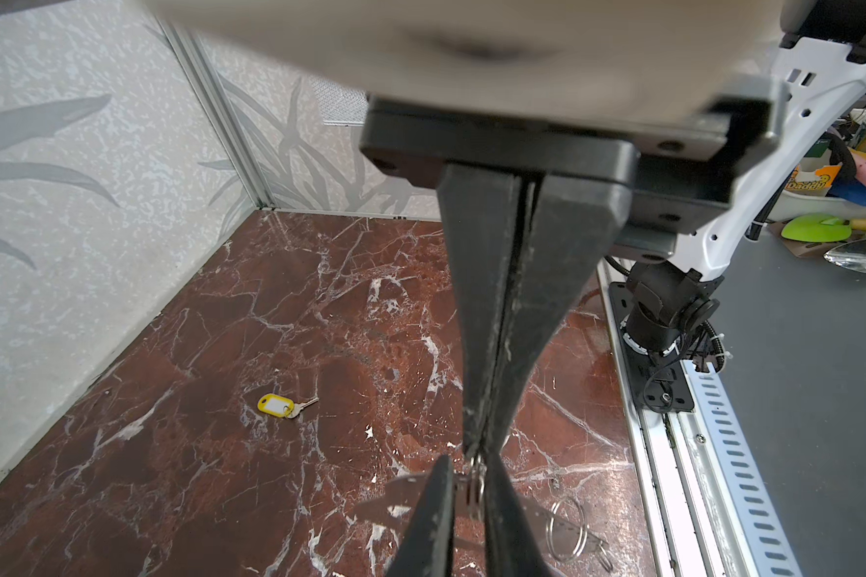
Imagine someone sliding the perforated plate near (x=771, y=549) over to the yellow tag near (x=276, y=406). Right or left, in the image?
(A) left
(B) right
A
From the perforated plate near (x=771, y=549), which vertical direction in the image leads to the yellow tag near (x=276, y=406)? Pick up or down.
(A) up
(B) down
A
